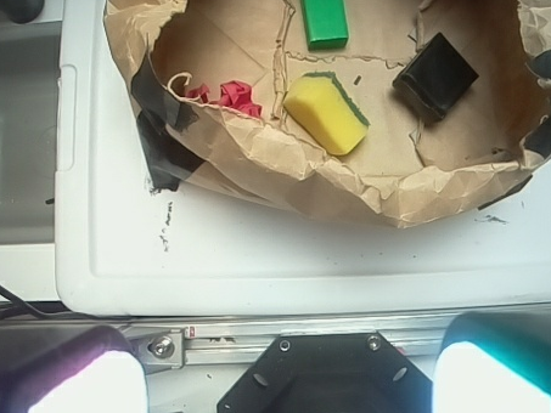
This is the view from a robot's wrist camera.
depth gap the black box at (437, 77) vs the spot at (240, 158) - 0.087 meters.
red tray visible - No.
